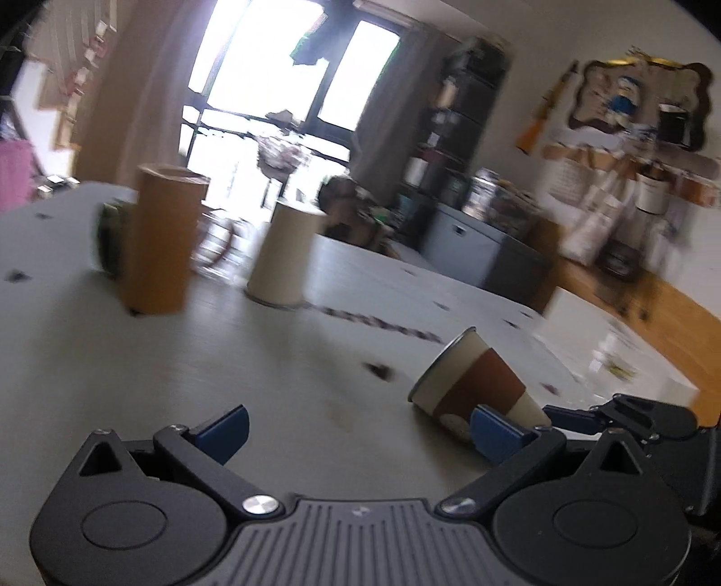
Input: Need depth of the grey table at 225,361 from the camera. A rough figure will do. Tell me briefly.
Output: Roughly 0.24 m.
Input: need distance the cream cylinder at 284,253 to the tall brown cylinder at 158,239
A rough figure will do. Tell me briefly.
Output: approx 0.13 m
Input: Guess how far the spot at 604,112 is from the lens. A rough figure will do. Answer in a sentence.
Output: I'd estimate 1.09 m.
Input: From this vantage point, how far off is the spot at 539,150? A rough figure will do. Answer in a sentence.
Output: It's 1.63 m away.
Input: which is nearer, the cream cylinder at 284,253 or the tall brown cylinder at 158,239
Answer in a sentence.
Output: The tall brown cylinder is nearer the lens.
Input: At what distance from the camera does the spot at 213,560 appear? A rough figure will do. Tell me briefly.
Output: Maybe 0.04 m.
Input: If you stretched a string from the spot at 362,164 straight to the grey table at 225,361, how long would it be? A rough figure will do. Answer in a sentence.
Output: I get 2.32 m.
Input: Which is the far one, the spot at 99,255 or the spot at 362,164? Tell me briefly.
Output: the spot at 362,164
